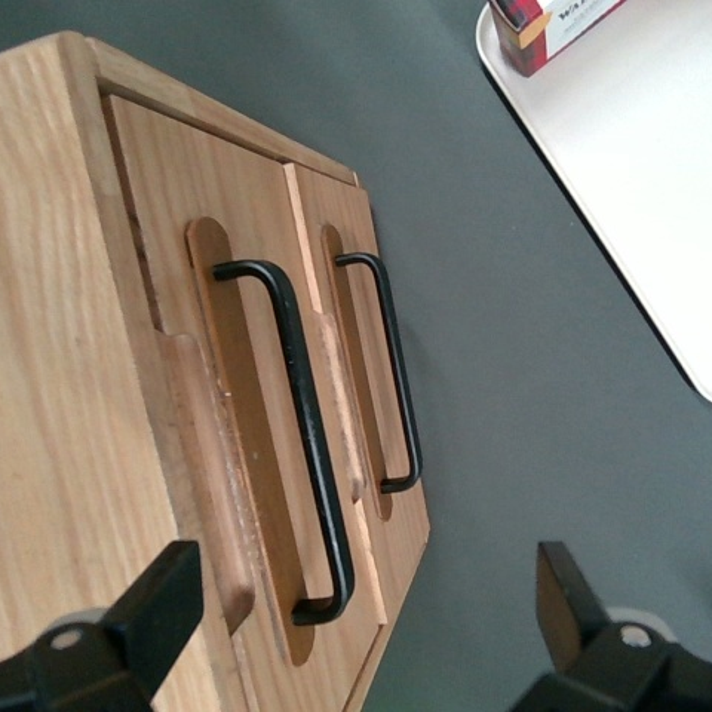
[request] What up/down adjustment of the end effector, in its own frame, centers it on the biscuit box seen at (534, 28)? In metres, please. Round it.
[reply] 0.24m up
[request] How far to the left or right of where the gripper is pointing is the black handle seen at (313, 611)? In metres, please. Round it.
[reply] 0.03m to the left
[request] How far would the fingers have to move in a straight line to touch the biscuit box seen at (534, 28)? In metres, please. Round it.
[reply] roughly 0.36m
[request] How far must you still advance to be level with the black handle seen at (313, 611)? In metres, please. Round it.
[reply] roughly 0.10m
